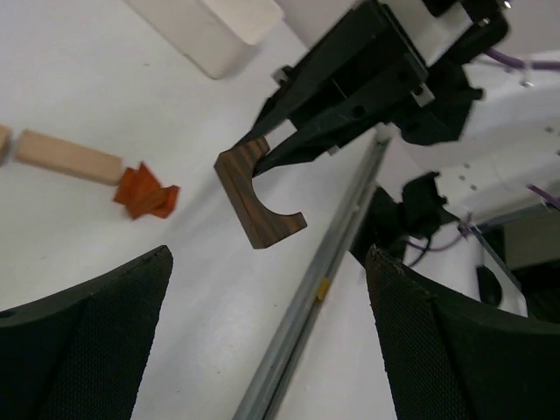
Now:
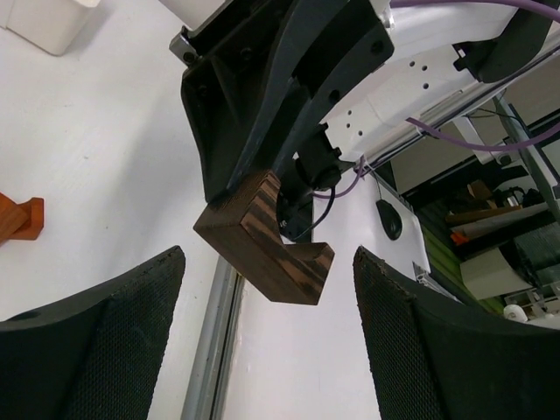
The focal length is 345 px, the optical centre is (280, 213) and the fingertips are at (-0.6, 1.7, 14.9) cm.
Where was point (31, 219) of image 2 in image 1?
[167, 201]
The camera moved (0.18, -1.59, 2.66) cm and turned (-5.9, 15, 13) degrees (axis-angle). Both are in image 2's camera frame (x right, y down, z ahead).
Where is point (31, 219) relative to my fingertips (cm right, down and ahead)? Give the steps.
Same point in image 1: (167, 201)
Lens distortion: small, but there's too little parallax to triangulate reliably
Depth by eye ≈ 29.5 cm
Right of the camera ≈ -21.6 cm
Down from the camera ≈ 0.5 cm
Offset = (right, down, depth) - fingertips = (-21.6, 0.5, 29.5) - (-0.6, 1.7, 14.9) = (-21.0, -1.2, 14.6) cm
Would closing now pinch that exact spot? no
